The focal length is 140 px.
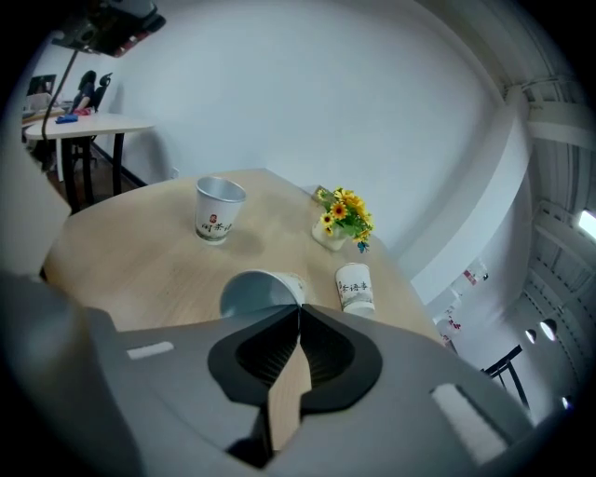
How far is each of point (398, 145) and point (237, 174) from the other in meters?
0.941

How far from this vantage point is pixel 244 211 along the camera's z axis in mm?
335

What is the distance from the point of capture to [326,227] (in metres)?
0.350

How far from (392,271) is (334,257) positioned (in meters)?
0.413

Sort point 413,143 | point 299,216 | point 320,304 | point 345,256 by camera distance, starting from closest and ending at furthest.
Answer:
1. point 320,304
2. point 345,256
3. point 299,216
4. point 413,143

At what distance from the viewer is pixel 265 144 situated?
2.628 ft

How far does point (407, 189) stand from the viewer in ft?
2.624

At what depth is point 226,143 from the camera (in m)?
0.809

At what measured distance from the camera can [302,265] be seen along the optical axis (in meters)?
0.289

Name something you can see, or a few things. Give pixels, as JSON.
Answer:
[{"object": "tipped cup", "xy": [262, 290]}]

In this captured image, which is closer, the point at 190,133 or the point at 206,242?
the point at 206,242

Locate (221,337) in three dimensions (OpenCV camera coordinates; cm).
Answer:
(-3.6, 4.6, 5.1)

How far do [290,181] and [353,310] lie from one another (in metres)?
0.866

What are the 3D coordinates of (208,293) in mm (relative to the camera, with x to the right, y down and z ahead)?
(-111, 69, 146)

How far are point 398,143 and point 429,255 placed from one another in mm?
796

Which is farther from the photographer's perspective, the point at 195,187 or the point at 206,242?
the point at 195,187

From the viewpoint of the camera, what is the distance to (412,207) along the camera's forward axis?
848 mm

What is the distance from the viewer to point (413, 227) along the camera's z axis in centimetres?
91.4
